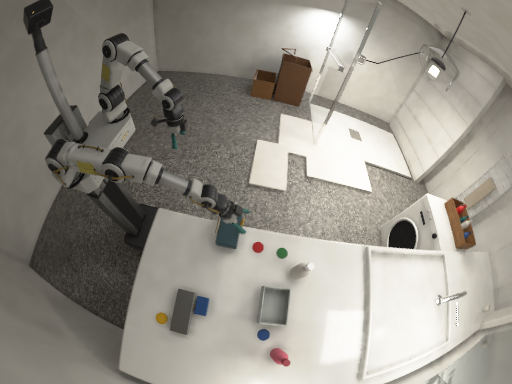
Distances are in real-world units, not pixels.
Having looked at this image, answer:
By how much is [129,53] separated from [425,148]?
404.0 centimetres

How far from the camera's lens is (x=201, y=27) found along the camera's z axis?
8.554 feet

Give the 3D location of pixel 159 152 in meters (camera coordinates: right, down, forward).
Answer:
(-1.213, -0.496, 2.213)

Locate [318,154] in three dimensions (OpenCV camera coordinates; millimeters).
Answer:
(854, -512, 2540)

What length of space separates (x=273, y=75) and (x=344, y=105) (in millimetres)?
1673

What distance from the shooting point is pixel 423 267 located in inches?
37.58

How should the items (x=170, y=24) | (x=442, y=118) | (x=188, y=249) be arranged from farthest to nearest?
(x=170, y=24)
(x=442, y=118)
(x=188, y=249)

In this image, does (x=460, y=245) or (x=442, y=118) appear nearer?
(x=460, y=245)

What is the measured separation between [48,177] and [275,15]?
4.157m

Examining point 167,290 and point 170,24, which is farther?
point 170,24

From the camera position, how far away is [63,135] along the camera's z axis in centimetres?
52.3

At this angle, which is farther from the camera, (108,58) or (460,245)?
(460,245)

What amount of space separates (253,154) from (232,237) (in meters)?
1.684

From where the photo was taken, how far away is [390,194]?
97.00 inches

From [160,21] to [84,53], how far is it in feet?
6.115

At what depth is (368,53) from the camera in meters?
2.554

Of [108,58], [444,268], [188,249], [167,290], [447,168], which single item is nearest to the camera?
[108,58]

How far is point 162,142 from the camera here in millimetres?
2306

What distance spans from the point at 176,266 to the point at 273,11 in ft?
12.319

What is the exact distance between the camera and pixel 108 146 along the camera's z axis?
614 millimetres

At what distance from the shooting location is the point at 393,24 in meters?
1.891

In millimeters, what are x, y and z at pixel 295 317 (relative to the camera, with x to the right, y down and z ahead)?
(180, 573, 751)

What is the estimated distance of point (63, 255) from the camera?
131.0 cm
